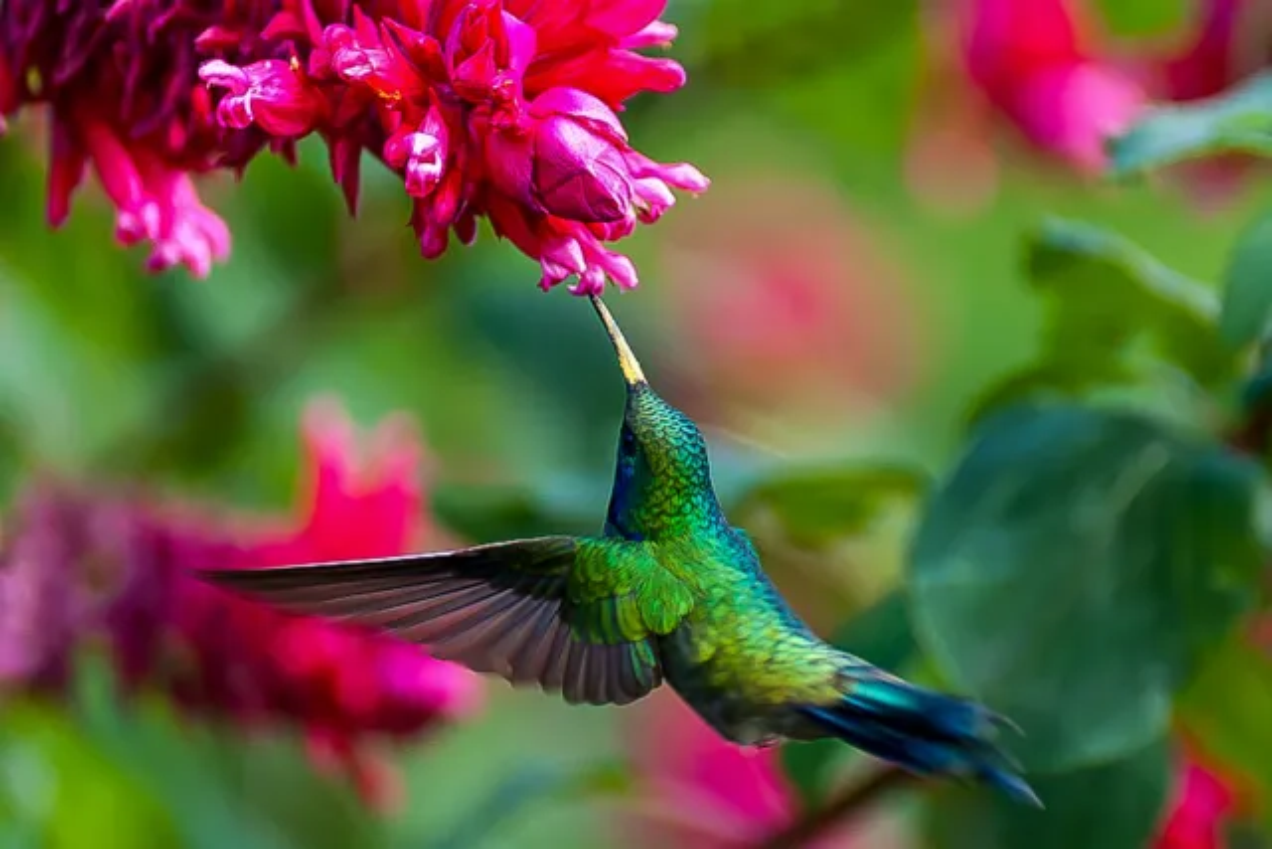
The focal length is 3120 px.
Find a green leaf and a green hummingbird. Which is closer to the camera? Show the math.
Green leaf: at (1084, 573), depth: about 57.9 cm
Green hummingbird: at (650, 613), depth: about 48.8 cm
Compare the depths: 48.8 < 57.9
Closer to the camera: green hummingbird
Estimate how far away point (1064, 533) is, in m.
0.585
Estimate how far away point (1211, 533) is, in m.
0.579
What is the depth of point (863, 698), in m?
0.478
